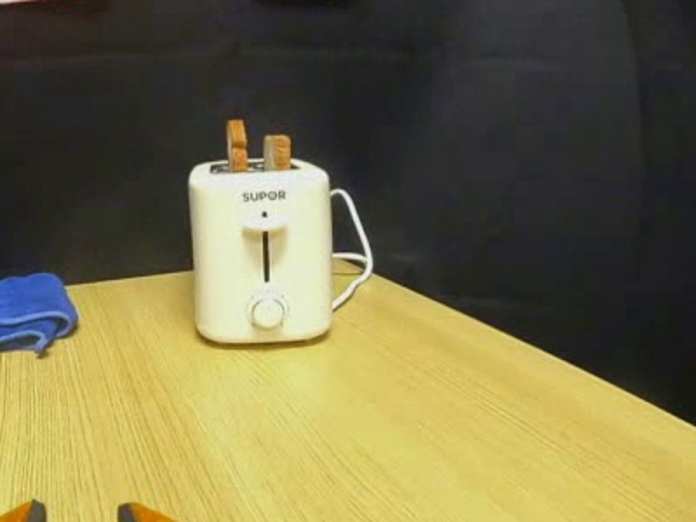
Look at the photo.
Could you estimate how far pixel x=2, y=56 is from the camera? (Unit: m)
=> About 0.506 meters from the camera.
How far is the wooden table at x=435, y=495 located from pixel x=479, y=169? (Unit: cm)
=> About 58.4 centimeters.
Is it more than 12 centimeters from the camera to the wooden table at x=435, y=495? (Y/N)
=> Y
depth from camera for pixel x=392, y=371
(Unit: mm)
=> It's roughly 453 millimeters from the lens.
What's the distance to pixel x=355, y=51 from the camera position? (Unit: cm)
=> Close to 70.7 centimeters.
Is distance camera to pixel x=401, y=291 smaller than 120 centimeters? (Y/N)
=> Y
